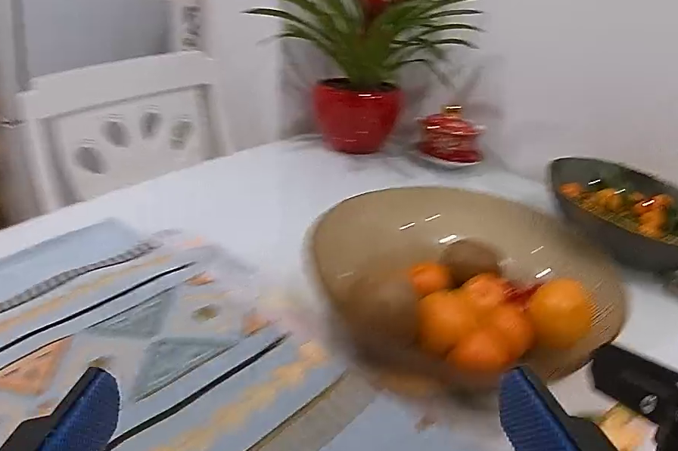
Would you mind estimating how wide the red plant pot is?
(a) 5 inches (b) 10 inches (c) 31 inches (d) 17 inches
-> a
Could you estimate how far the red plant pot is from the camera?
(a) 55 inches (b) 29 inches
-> b
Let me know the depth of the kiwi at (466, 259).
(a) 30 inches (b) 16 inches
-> b
